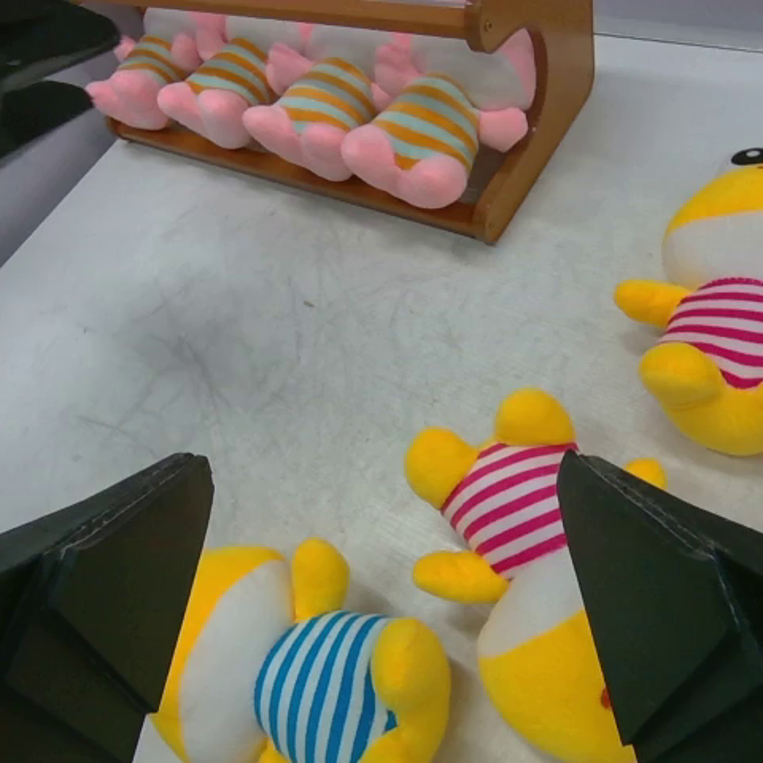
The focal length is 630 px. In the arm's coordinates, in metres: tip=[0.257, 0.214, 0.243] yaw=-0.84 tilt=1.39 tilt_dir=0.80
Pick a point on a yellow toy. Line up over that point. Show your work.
Yellow toy: at (283, 676)
Where the gripper would land: (503, 595)
Error right in the image ≈ -0.109 m
Error up in the image ≈ -0.036 m
Image right, in the arm's axes = (cos(yaw), sin(yaw)) = (cos(-0.84), sin(-0.84)) = (0.667, -0.745)
Image up, in the arm's axes = (-sin(yaw), cos(yaw)) = (0.745, 0.667)
Move = error right · image right + error up · image up = -0.109 · (0.667, -0.745) + (-0.036) · (0.745, 0.667) = (-0.100, 0.057) m
New position = tip + move = (0.257, 0.214) + (-0.100, 0.057) = (0.157, 0.271) m
Length of the move = √((-0.100)² + 0.057²) = 0.115 m
Lined up before moving (within 0.02 m)? 0.115 ≥ 0.02, so no
